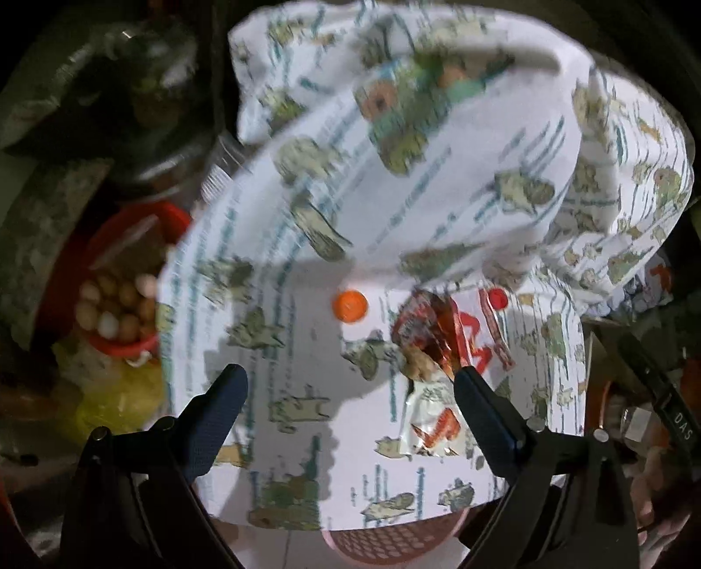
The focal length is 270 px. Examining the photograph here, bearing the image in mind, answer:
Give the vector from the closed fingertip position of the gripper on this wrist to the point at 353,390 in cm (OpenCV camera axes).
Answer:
(0.5, 5.3, 9.9)

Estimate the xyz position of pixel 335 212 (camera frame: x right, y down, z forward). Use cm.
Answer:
(-0.8, -4.9, 16.0)

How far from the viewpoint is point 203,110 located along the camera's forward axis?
26.8 cm

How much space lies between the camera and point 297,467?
0.629 feet

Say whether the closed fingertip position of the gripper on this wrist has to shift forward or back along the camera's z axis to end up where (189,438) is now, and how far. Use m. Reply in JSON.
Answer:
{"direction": "back", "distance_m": 0.070}

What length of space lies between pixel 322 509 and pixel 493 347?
0.253 m

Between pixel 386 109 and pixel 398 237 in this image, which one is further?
pixel 398 237

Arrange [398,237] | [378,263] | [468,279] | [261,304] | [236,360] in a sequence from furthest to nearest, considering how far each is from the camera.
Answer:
1. [468,279]
2. [261,304]
3. [236,360]
4. [378,263]
5. [398,237]

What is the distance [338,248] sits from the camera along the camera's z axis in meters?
0.174

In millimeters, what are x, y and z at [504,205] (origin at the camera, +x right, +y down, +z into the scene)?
(90, -50, 131)

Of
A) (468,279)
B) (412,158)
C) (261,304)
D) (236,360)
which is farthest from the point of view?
(468,279)

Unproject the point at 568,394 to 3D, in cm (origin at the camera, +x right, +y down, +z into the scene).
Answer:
(34.1, 15.8, 29.0)

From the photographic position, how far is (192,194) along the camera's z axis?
1.190 ft

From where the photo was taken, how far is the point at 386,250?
169 millimetres

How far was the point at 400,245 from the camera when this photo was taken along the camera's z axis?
0.541 feet

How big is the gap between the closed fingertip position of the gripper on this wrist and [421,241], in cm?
8.6

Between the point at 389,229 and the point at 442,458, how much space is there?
8.95 inches

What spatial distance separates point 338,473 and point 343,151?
0.248 metres

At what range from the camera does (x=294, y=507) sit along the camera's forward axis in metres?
0.176

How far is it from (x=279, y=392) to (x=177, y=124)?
319 mm

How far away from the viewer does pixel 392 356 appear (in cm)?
25.1

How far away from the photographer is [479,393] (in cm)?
8.5

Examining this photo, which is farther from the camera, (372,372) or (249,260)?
(372,372)

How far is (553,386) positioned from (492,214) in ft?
1.032

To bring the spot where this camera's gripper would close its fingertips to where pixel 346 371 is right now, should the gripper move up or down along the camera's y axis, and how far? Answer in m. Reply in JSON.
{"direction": "down", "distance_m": 0.036}

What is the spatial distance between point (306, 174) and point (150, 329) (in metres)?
0.362

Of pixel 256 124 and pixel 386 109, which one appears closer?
pixel 386 109
